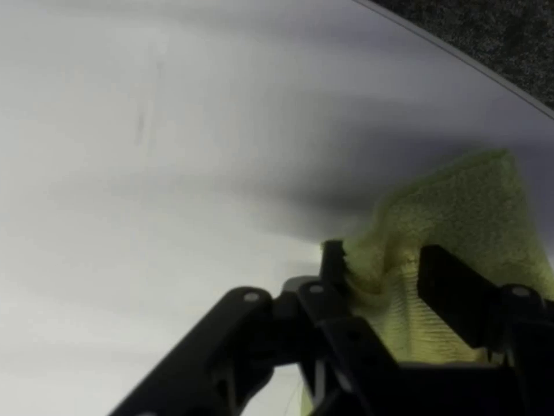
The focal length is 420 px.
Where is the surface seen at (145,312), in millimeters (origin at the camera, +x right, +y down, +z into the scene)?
(-57, 45, 189)

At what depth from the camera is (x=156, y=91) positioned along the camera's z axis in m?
0.166

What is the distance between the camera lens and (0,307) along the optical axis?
0.649 ft

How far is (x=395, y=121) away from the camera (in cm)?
15.6

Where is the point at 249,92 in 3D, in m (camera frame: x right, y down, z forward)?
(-0.010, -0.043, 0.161)

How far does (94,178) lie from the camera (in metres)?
0.177

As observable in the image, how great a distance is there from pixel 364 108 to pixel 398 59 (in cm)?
2.1

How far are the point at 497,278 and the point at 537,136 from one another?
5.5cm

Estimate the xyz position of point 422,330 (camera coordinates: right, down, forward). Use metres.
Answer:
(0.055, 0.047, 0.158)

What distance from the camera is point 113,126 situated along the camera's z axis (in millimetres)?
171

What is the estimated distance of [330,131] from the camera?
6.30 inches

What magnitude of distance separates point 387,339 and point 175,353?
9.3 centimetres

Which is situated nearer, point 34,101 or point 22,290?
point 34,101

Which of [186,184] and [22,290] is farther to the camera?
[22,290]

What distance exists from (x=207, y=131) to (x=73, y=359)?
0.123 meters

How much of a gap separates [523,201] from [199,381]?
13.0cm

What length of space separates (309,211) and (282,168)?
0.020 metres

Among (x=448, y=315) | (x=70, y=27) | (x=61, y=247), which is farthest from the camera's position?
(x=61, y=247)

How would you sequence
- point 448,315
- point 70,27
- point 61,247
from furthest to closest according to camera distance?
1. point 61,247
2. point 70,27
3. point 448,315

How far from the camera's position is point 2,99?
175 millimetres

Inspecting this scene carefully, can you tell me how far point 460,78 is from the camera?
148mm

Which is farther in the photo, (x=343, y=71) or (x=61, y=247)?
(x=61, y=247)

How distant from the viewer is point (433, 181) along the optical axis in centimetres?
15.4
